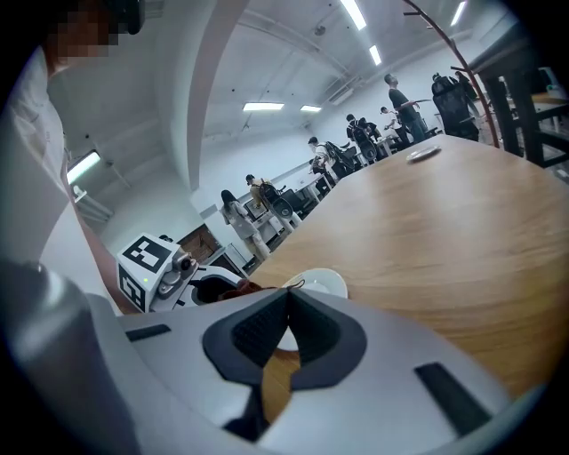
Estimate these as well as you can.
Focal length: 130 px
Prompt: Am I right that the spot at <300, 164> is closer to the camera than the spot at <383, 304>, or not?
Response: Nope

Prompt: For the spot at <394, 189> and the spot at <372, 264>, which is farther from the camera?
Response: spot at <394, 189>

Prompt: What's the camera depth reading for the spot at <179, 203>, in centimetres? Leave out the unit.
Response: 229

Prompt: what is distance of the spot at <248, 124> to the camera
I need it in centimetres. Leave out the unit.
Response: 300

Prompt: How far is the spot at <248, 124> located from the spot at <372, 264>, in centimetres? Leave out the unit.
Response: 408

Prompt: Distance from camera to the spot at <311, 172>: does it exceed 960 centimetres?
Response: Nope

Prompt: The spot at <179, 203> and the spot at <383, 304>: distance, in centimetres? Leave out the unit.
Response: 322

